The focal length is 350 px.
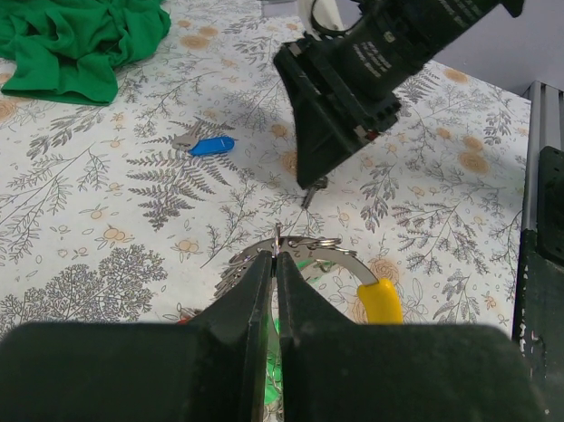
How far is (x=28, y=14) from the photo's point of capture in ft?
1.308

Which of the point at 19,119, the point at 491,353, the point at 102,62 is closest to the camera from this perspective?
the point at 491,353

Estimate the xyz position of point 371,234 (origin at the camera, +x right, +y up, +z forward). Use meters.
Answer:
(0.083, -0.022, 0.330)

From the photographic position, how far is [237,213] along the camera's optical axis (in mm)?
319

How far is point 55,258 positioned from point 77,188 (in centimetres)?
7.0

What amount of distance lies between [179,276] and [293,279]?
184 millimetres

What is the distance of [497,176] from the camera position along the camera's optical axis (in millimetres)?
419

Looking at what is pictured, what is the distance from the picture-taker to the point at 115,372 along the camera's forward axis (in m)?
0.031

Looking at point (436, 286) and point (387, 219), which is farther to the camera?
point (387, 219)

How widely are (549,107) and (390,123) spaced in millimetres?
438

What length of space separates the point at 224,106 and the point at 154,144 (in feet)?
0.332

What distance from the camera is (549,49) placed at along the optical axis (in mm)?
572

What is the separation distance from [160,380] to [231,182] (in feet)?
1.035

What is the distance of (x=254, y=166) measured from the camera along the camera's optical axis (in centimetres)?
36.0

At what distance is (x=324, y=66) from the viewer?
0.858 ft

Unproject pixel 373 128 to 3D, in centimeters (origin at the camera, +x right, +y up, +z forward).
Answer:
(6.9, 6.2, 26.6)

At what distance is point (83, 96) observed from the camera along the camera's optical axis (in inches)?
14.97

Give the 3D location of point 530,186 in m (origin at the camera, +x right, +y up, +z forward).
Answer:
(0.298, 0.030, 0.418)

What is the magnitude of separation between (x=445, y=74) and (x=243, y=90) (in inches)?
13.46

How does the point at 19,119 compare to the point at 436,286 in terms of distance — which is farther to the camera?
the point at 19,119

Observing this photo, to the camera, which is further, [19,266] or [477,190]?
[477,190]

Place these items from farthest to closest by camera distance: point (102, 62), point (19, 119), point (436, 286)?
point (102, 62)
point (19, 119)
point (436, 286)

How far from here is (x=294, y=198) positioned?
1.120 feet
